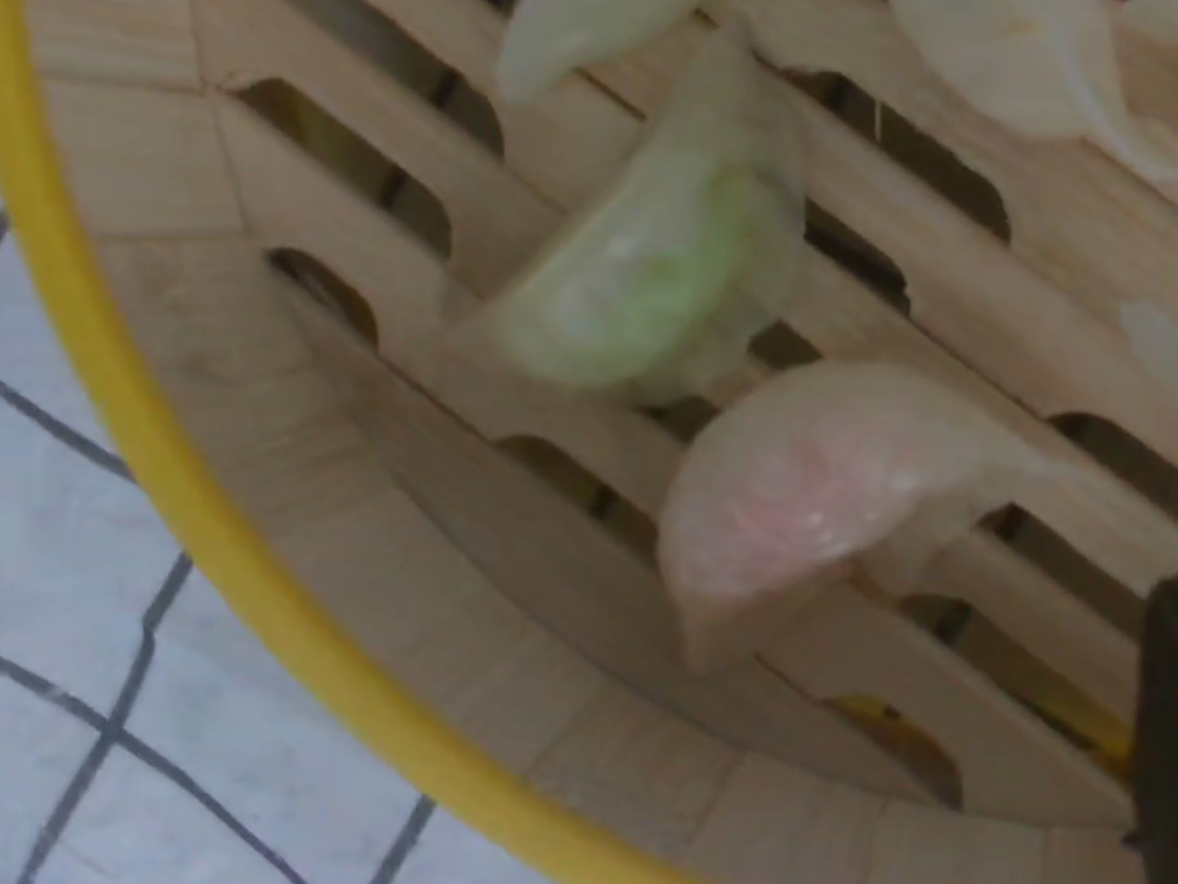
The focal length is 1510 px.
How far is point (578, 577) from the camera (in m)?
0.18
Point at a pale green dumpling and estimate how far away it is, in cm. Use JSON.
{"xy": [630, 313], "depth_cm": 16.9}
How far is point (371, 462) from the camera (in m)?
0.19
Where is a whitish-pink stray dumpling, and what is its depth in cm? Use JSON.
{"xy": [854, 468], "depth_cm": 16.6}
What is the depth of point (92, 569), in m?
0.23
